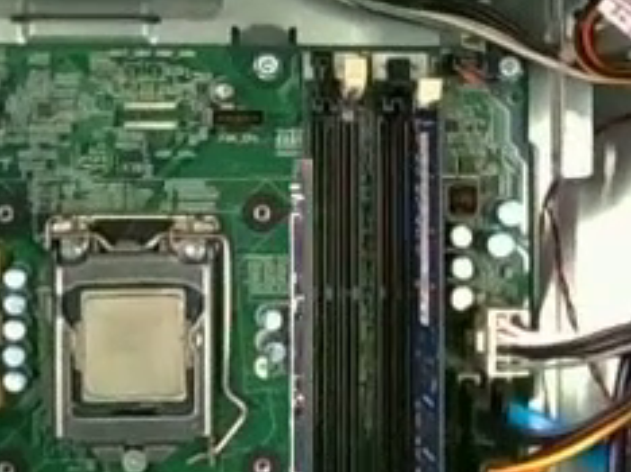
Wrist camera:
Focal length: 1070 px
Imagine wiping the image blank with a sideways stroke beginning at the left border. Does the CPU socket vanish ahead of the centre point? yes
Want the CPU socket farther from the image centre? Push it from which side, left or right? right
